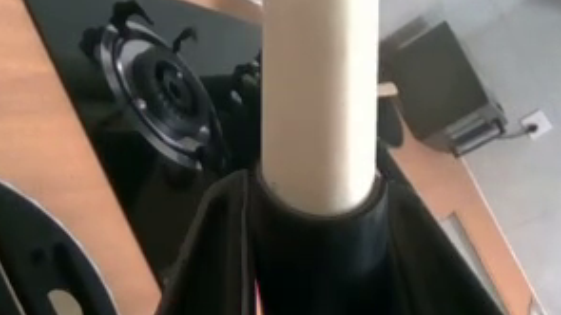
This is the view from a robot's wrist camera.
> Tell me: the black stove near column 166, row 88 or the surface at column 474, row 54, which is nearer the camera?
black stove near column 166, row 88
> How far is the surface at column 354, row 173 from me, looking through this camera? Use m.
0.09
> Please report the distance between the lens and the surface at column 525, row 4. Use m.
2.09
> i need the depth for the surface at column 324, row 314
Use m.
0.10
